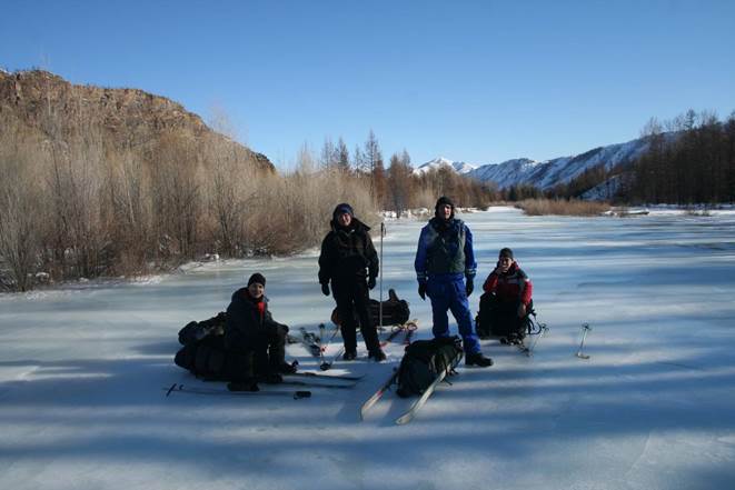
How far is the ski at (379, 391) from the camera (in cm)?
371.3
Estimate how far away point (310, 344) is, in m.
5.40
